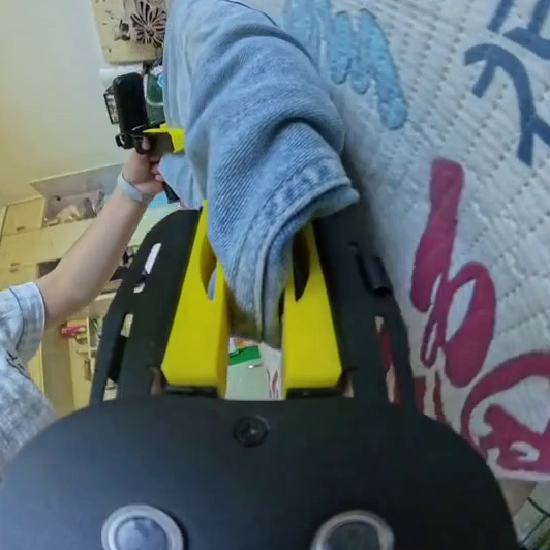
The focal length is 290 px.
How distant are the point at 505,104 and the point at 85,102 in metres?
2.804

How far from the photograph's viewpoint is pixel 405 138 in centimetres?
12.4

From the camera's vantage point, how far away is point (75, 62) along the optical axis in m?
1.489

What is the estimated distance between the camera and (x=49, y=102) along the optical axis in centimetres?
168.9

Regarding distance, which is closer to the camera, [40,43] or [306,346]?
[306,346]

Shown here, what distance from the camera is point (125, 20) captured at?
1.154 meters

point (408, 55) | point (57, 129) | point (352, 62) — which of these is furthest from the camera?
point (57, 129)

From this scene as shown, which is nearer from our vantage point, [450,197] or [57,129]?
[450,197]

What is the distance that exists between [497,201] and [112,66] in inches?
100.39

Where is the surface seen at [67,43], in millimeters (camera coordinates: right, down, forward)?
(-1555, -1626, 1329)

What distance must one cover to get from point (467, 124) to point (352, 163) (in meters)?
0.089

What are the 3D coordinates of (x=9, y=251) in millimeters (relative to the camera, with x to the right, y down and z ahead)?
(-2809, -73, 2314)

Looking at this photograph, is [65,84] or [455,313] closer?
[455,313]

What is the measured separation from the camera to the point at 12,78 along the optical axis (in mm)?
1340

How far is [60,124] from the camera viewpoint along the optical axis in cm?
192.6

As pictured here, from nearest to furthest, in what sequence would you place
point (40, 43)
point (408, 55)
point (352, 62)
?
point (408, 55), point (352, 62), point (40, 43)

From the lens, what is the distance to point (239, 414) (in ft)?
0.177

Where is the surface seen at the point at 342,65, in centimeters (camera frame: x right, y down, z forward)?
(4.5, -12.5, 14.5)

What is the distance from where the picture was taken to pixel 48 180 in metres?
2.378

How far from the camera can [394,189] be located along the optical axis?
145 millimetres

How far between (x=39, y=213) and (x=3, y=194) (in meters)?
0.560

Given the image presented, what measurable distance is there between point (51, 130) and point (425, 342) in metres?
3.068

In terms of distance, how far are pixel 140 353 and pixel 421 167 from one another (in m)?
0.135
